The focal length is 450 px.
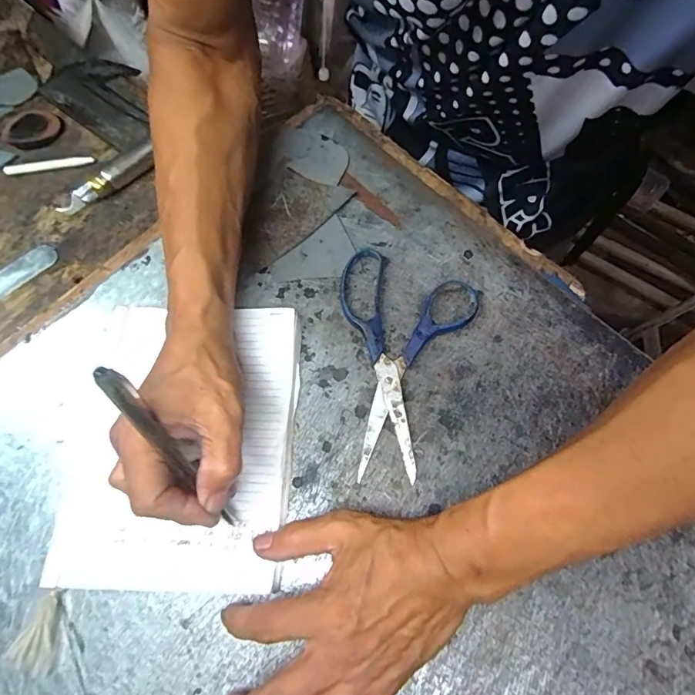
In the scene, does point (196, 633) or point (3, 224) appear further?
point (3, 224)

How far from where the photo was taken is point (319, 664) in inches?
10.11

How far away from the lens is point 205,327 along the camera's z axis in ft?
0.996

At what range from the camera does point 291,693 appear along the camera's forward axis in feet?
0.846

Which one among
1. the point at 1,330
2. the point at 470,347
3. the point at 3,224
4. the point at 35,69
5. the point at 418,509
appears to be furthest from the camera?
the point at 35,69

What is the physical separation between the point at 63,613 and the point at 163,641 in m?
0.069

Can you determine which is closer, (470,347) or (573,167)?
(470,347)

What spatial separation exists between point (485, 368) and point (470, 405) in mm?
32

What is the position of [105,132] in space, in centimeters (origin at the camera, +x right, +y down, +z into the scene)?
(-24.9, -22.1, 46.6)

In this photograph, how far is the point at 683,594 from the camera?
11.51 inches

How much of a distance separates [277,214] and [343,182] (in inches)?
2.61

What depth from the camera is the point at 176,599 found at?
30.7 cm

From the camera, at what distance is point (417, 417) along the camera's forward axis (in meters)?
0.340

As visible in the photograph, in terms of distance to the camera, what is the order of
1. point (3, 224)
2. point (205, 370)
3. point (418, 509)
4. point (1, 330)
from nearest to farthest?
point (205, 370), point (418, 509), point (1, 330), point (3, 224)

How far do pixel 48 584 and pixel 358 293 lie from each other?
290mm

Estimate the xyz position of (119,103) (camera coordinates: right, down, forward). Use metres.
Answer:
(-0.245, -0.264, 0.487)

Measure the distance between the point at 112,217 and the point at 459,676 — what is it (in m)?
0.471

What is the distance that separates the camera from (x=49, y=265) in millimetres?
428

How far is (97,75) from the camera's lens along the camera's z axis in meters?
0.511

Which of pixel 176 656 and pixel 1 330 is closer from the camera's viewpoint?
pixel 176 656

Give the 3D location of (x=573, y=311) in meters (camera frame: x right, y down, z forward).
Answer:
(0.181, -0.029, 0.356)

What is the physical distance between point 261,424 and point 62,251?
270mm

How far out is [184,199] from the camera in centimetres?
31.8
